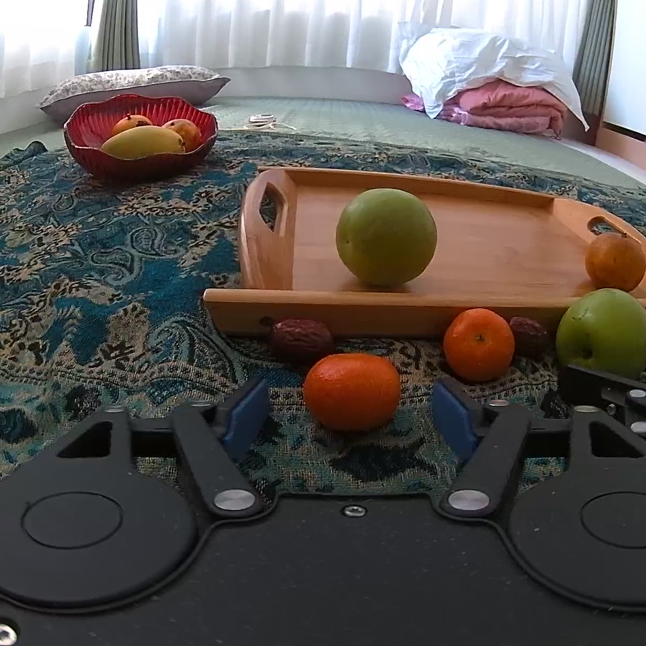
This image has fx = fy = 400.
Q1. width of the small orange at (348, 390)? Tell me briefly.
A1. Approximately 0.037 m.

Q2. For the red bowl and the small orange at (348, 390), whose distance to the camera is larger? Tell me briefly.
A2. The red bowl, I'd say.

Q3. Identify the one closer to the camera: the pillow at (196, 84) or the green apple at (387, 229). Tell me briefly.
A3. The green apple is the nearer one.

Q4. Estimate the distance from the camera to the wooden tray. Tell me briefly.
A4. The camera is 0.324 m from the wooden tray.

